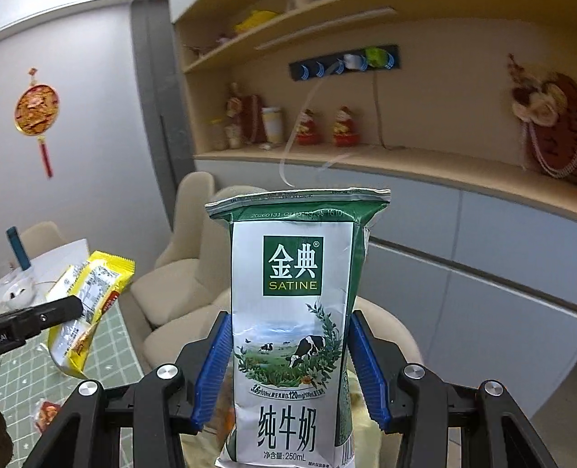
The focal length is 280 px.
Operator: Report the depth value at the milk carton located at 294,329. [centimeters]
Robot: 11.0 cm
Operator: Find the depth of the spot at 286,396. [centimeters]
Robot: 10.6 cm
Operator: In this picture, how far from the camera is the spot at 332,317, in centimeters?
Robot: 11.0 cm
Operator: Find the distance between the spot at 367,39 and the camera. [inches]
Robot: 30.0 in
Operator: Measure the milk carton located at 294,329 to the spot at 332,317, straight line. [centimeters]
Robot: 1.6 cm
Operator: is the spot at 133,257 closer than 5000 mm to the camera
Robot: yes
